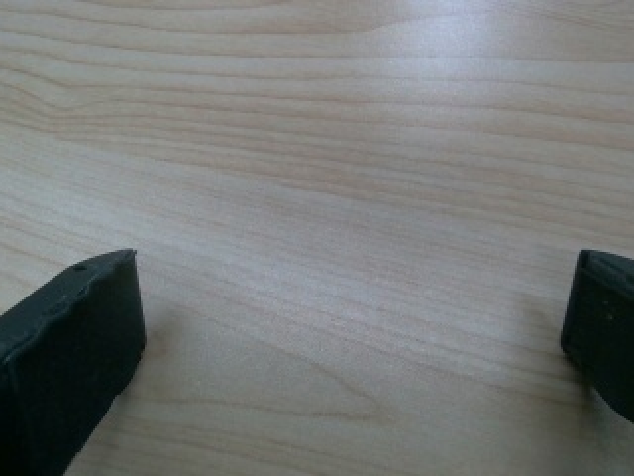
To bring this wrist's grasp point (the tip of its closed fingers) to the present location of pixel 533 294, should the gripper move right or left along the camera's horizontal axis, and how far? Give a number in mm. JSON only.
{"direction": "right", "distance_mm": 43}

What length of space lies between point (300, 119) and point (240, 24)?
0.046m

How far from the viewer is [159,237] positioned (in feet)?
0.355

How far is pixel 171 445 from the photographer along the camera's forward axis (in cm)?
8.7

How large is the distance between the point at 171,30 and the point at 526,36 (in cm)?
11.7

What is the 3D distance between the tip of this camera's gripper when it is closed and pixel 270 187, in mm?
29

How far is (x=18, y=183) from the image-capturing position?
0.379 ft

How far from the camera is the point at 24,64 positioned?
0.135m

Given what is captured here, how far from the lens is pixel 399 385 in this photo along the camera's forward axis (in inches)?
3.63

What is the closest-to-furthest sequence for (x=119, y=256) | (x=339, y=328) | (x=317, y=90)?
(x=119, y=256) → (x=339, y=328) → (x=317, y=90)

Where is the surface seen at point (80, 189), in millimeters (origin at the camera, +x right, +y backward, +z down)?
(-63, -115, -13)

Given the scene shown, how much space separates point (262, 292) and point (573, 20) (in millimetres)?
139

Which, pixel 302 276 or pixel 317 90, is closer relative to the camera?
pixel 302 276

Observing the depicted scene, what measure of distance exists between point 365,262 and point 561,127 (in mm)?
73

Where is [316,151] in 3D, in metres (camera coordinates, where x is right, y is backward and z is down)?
(0.000, -0.120, -0.024)

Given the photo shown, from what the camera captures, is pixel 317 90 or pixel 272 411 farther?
pixel 317 90

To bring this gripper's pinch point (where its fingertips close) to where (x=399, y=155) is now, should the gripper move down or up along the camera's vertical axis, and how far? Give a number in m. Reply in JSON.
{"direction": "up", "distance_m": 0.029}

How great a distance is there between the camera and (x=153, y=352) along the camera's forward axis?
9.5 centimetres

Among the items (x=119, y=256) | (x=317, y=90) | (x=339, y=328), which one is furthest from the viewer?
(x=317, y=90)

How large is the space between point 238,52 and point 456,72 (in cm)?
6.9

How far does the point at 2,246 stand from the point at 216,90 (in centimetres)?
7.1

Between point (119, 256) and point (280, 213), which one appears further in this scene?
point (280, 213)

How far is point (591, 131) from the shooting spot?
4.85 inches

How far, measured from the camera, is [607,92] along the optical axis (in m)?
0.130

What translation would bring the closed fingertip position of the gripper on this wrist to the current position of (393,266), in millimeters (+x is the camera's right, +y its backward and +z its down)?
(10, 8, 1)

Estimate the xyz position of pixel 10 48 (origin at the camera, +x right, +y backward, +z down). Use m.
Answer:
(-0.100, -0.139, -0.062)

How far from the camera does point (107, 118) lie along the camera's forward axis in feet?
0.412
